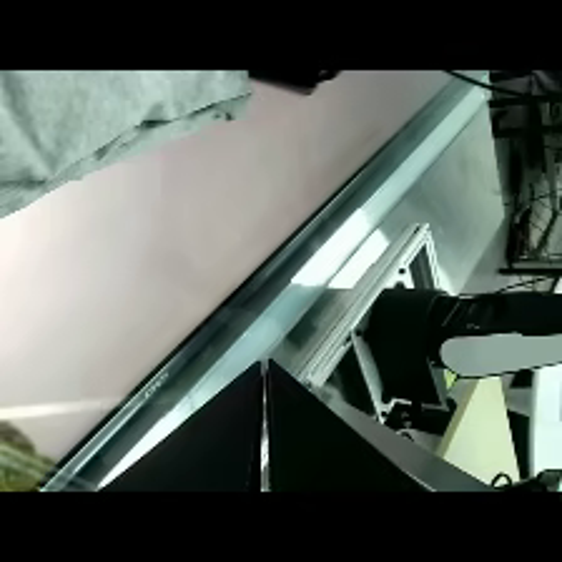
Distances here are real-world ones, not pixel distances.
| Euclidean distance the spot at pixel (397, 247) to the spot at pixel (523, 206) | 2964 mm |
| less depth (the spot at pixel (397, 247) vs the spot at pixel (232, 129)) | the spot at pixel (232, 129) |
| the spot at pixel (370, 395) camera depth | 725 mm |
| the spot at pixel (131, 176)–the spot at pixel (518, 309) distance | 419 mm |
